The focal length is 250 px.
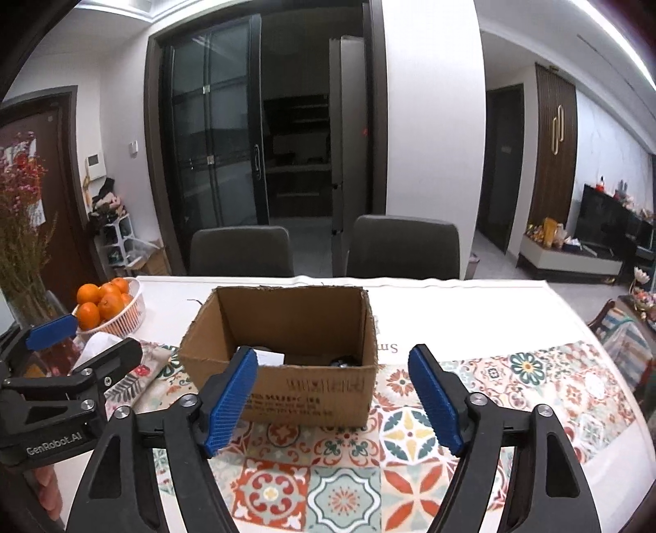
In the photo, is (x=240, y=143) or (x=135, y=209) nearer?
(x=240, y=143)

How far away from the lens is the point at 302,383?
253 mm

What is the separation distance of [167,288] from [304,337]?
526 mm

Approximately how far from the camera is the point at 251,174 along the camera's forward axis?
1416mm

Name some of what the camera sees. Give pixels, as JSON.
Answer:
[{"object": "box", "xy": [287, 353]}]

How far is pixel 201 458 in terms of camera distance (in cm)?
5.1

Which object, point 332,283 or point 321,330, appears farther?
point 332,283

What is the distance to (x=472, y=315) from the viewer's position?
0.52 m

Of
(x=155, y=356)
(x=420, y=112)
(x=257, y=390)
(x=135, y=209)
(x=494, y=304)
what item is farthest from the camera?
(x=135, y=209)

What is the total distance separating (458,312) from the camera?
1.764ft

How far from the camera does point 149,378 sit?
1.149 feet

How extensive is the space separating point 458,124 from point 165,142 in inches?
73.77

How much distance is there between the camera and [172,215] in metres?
1.55

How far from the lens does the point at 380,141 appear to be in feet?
3.87

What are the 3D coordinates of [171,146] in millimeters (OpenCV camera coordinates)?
(-1100, -932, 1290)

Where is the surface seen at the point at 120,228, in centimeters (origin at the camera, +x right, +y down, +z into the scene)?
(-157.4, -39.9, 136.4)

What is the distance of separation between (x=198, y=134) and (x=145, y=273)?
1044mm

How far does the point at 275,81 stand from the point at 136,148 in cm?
225.4
